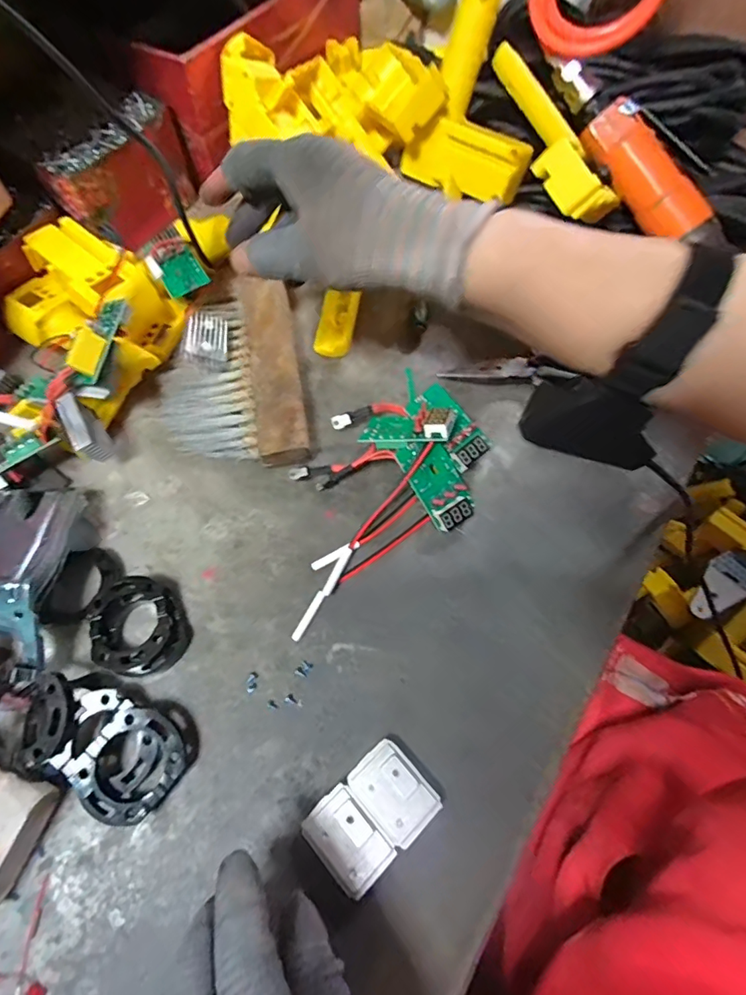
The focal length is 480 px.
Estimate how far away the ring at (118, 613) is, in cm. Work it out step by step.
Opposite edges: (88, 630), (192, 630)
True span ≈ 6.8 cm
Span in the image = 192 − 88 = 104 px
Distance = focal length × true span / span in the image = 480 × 6.8 / 104 = 31.4 cm
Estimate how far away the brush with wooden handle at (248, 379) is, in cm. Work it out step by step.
Opposite edges: (237, 278), (238, 460)
True span ≈ 14.7 cm
Span in the image = √((238 − 237)² + (460 − 278)²) = 182 px
Distance = focal length × true span / span in the image = 480 × 14.7 / 182 = 38.8 cm
